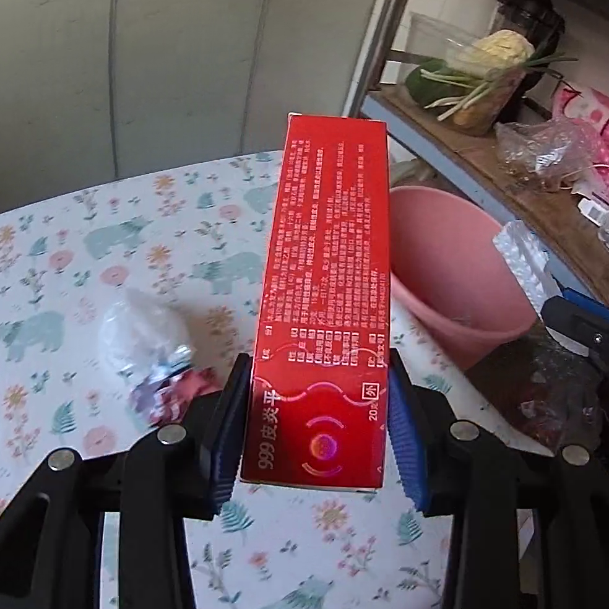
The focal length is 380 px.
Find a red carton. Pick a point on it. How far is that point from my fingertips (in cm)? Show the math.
Where the fingertips would meet: pixel (318, 365), depth: about 13.1 cm
Red carton: pixel (328, 304), depth: about 11.5 cm
Ahead = object depth - fingertip depth = 11.5 - 13.1 = -1.6 cm
Right of the fingertips: about 0.3 cm
Down from the fingertips: about -2.3 cm
Total distance = sqrt(ahead^2 + right^2 + down^2) = sqrt((-1.6)^2 + 0.3^2 + (-2.3)^2) = 2.8 cm
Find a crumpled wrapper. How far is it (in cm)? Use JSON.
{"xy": [168, 394], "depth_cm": 19.8}
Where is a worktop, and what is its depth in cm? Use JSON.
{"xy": [13, 280], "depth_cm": 25.0}
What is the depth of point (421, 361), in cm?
29.5
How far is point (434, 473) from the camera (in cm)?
6.8
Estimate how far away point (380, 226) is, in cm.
12.7
